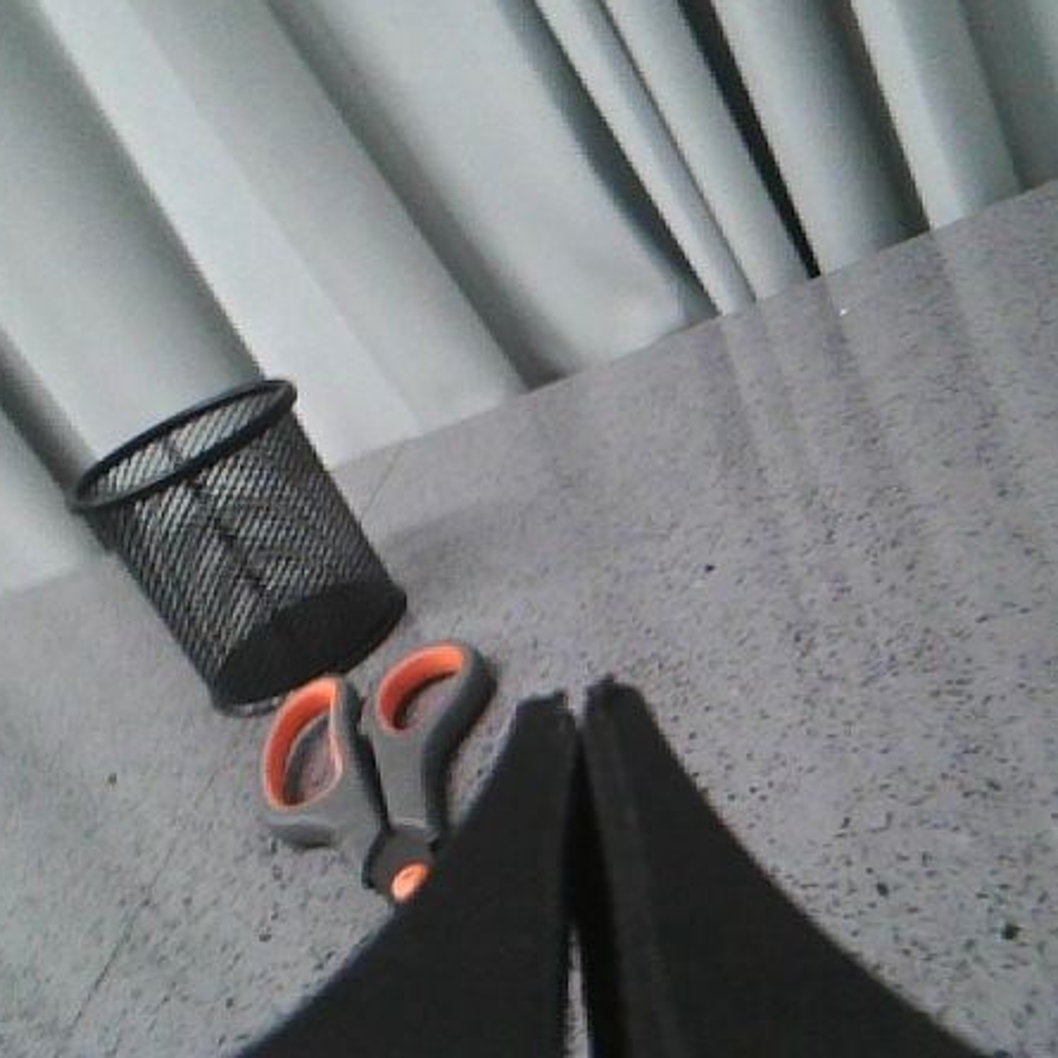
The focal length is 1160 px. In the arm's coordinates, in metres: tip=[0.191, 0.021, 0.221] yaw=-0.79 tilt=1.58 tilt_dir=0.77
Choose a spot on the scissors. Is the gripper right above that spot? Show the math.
Scissors: at (360, 757)
Going straight down, the gripper lands: below the picture
Offset right in the picture ~ -0.118 m
Offset up in the picture ~ 0.197 m
Picture right, in the arm's axes = (cos(yaw), sin(yaw)) = (cos(-0.79), sin(-0.79)) = (0.704, -0.710)
Picture up, in the arm's axes = (-sin(yaw), cos(yaw)) = (0.710, 0.704)
Move = offset right * picture right + offset up * picture up = -0.118 * (0.704, -0.710) + 0.197 * (0.710, 0.704) = (0.057, 0.222) m
Goal = tip + move = (0.191, 0.021) + (0.057, 0.222) = (0.248, 0.243) m
Distance to move = sqrt(0.057**2 + 0.222**2) = 0.229 m
Lined up (within 0.02 m)? 0.229 >= 0.02, so no
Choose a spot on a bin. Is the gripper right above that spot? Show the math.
Bin: at (241, 543)
Going straight down, the gripper lands: below the picture
Offset right in the picture ~ -0.149 m
Offset up in the picture ~ 0.279 m
Picture right, in the arm's axes = (cos(yaw), sin(yaw)) = (cos(-0.79), sin(-0.79)) = (0.704, -0.710)
Picture up, in the arm's axes = (-sin(yaw), cos(yaw)) = (0.710, 0.704)
Move = offset right * picture right + offset up * picture up = -0.149 * (0.704, -0.710) + 0.279 * (0.710, 0.704) = (0.093, 0.302) m
Goal = tip + move = (0.191, 0.021) + (0.093, 0.302) = (0.284, 0.323) m
Distance to move = sqrt(0.093**2 + 0.302**2) = 0.316 m
Lined up (within 0.02 m)? 0.316 >= 0.02, so no
